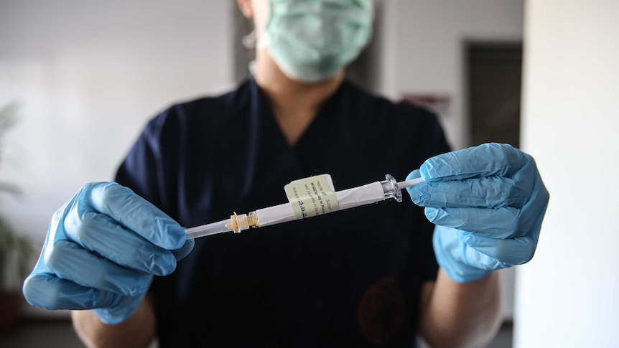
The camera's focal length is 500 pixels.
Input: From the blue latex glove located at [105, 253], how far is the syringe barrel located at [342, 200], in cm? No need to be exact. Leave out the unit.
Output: 16
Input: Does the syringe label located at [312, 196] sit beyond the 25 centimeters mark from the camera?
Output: yep
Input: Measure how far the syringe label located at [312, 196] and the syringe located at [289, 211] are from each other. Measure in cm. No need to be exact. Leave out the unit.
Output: 2
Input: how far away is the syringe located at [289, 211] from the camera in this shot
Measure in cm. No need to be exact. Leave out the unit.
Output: 32
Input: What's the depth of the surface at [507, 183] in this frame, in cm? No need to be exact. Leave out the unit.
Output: 33
